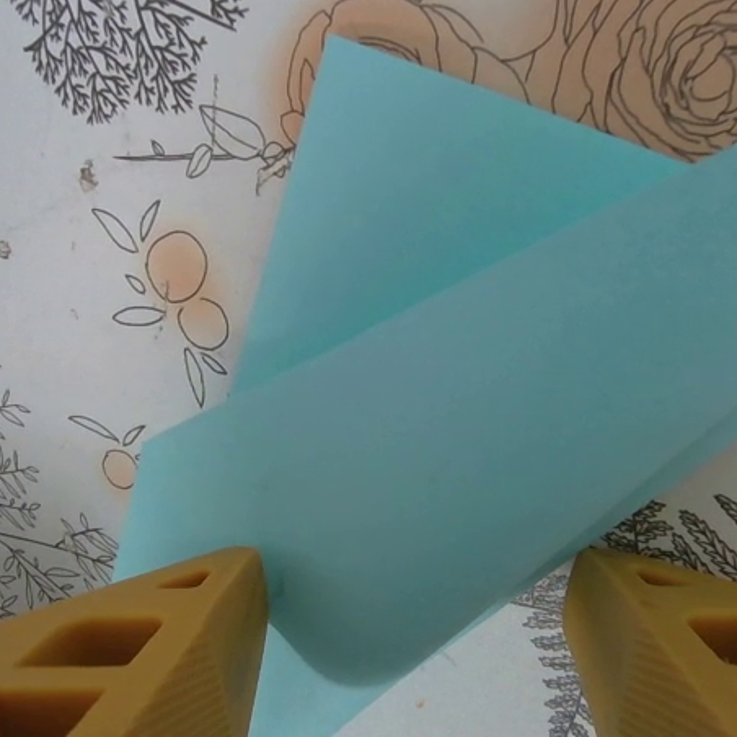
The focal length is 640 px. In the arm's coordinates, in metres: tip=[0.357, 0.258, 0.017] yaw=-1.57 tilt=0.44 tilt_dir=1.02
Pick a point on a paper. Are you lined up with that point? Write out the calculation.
Paper: pixel (517, 445)
Where the gripper would land: (424, 578)
Gap right in the image ≈ 0.014 m
Gap up in the image ≈ 0.024 m
Image right, in the arm's axes = (cos(yaw), sin(yaw)) = (cos(-1.57), sin(-1.57)) = (0.001, -1.000)
Image up, in the arm's axes = (-sin(yaw), cos(yaw)) = (1.000, 0.001)
Move = gap right × image right + gap up × image up = 0.014 × (0.001, -1.000) + 0.024 × (1.000, 0.001) = (0.024, -0.014) m
Target = tip + move = (0.357, 0.258) + (0.024, -0.014) = (0.381, 0.244) m
Distance to move = √(0.024² + (-0.014)²) = 0.028 m
Lined up (within 0.02 m)? 0.028 ≥ 0.02, so no
